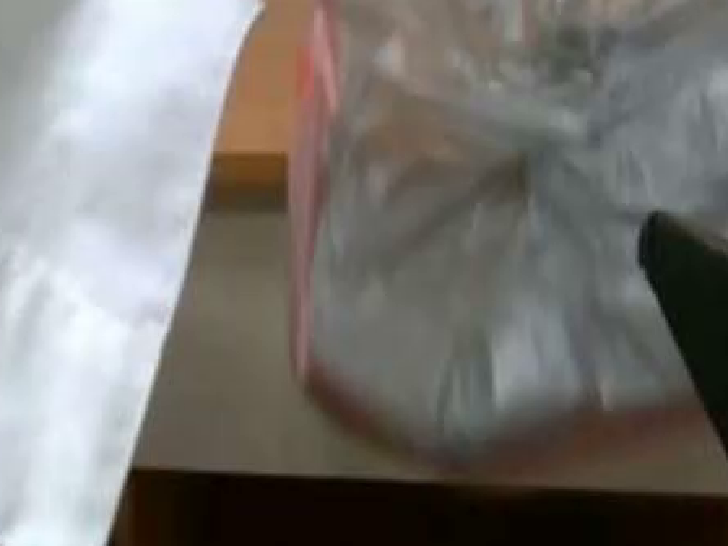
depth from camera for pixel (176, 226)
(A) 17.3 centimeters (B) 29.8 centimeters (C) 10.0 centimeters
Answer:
A
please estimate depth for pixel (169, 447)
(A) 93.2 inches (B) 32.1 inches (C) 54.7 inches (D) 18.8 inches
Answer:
D
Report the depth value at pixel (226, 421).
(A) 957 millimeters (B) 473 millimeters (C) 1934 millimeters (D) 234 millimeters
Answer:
B
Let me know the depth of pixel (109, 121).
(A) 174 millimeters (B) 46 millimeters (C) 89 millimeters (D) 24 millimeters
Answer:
A
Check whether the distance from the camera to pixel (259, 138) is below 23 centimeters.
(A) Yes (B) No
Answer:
B
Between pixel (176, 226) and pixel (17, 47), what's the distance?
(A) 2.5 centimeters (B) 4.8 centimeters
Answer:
B
